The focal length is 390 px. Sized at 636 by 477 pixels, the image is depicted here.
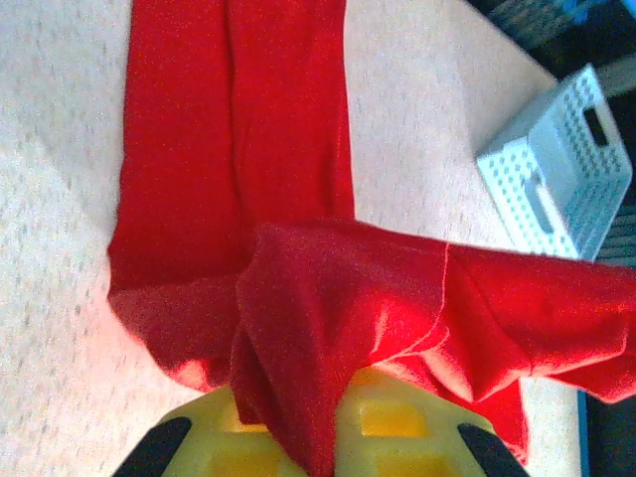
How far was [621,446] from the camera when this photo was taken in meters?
0.610

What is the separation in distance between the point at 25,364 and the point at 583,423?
76.5 cm

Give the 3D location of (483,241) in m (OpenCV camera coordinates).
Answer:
(0.228, 0.005, 0.530)

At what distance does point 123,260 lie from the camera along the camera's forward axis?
276 millimetres

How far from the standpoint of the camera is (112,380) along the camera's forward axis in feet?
0.865

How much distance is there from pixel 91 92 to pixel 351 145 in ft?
0.797

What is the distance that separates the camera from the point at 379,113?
44.6cm

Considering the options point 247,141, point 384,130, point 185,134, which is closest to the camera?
point 185,134

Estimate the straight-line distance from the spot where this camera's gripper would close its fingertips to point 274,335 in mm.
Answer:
23

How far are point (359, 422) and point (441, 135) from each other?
499 millimetres

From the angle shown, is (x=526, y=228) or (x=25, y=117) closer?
(x=25, y=117)

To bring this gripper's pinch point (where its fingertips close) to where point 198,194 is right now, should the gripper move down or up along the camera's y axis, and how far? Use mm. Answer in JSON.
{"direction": "up", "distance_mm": 69}

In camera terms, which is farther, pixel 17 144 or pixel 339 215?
pixel 339 215

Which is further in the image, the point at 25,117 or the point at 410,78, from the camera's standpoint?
the point at 410,78

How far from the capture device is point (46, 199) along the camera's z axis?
25.5cm

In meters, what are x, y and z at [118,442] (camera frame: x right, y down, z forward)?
(-0.136, 0.139, 0.261)

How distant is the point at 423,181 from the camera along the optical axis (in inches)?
18.73

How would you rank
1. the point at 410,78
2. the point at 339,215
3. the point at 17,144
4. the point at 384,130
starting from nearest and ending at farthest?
the point at 17,144
the point at 339,215
the point at 384,130
the point at 410,78

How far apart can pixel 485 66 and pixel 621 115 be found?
0.338 meters

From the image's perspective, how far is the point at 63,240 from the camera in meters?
0.258

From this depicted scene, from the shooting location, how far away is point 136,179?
0.288 metres

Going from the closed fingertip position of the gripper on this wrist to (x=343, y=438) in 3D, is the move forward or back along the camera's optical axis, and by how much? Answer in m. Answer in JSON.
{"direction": "back", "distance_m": 0.034}

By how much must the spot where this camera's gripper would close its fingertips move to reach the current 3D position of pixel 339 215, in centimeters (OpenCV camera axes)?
(1.9, -5.6, 28.3)

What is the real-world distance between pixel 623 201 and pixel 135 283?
2.563ft

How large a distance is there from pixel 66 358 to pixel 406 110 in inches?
16.73

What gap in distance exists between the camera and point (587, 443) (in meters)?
0.627

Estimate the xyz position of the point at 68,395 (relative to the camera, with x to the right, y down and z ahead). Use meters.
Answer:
(-0.162, 0.102, 0.248)
